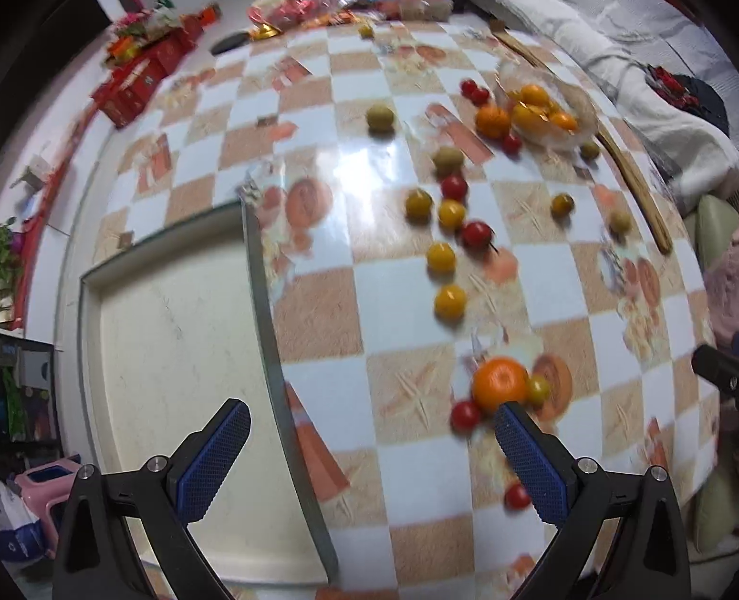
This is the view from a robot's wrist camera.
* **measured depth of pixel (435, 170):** 0.24 m
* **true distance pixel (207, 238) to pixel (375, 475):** 0.23 m
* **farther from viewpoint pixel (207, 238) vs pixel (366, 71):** pixel (366, 71)
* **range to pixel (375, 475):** 0.18 m
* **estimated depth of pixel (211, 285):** 0.21 m
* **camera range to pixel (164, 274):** 0.22 m
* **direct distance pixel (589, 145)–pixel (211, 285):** 0.40 m
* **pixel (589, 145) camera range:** 0.22 m
